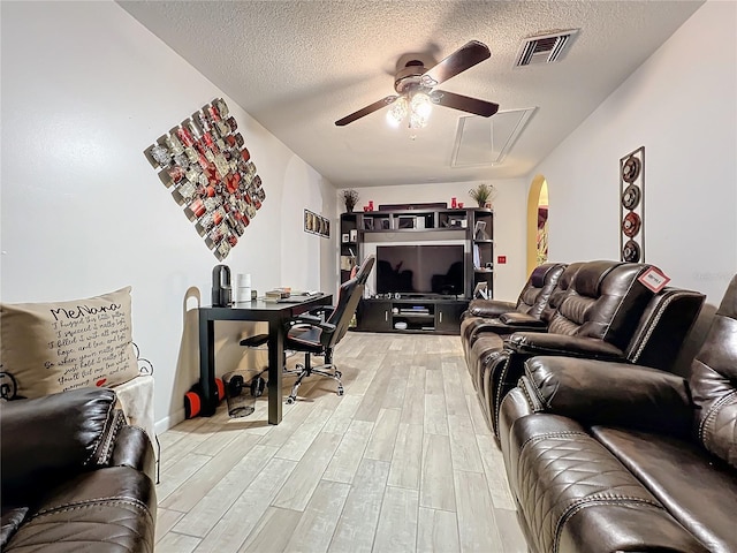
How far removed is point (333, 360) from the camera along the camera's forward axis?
3.52 metres

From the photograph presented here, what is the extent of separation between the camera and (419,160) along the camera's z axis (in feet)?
13.6

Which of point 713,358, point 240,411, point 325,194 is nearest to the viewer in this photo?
point 713,358

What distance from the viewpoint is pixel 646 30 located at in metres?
1.86

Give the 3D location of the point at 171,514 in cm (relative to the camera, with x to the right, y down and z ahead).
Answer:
(-79, 95, 132)

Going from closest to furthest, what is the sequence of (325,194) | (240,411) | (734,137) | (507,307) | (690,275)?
1. (734,137)
2. (690,275)
3. (240,411)
4. (507,307)
5. (325,194)

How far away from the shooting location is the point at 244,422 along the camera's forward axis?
2.12 meters

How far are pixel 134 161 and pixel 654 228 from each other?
3112 mm

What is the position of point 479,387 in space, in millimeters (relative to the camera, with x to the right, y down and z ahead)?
(704, 704, 2082)

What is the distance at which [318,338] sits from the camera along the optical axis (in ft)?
8.83

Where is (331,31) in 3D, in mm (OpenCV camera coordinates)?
(-212, -1386, 1861)

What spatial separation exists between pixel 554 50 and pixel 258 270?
274 cm

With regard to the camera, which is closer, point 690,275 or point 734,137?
point 734,137

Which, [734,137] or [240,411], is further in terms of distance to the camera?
[240,411]

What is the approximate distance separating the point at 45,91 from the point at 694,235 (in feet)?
10.4

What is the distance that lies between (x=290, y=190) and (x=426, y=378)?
2491 mm

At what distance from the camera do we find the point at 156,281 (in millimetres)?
1956

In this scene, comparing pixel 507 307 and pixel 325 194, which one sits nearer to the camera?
pixel 507 307

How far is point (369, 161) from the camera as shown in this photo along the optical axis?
13.7 feet

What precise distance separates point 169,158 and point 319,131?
5.26 ft

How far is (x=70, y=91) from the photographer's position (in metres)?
1.49

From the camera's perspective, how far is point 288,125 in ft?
10.2

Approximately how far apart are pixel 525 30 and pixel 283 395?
9.50 feet
